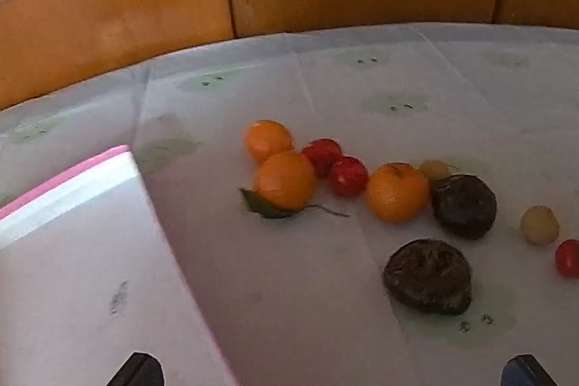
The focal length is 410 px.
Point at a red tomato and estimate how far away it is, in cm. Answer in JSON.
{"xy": [347, 179], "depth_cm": 26.4}
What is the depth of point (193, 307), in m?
0.21
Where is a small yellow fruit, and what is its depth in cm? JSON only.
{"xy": [538, 224], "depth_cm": 23.9}
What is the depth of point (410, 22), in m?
0.51
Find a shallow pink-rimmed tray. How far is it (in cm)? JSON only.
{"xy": [68, 281], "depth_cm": 22.8}
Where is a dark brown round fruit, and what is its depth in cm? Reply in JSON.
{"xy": [427, 275], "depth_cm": 20.6}
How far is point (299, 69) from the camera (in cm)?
39.7
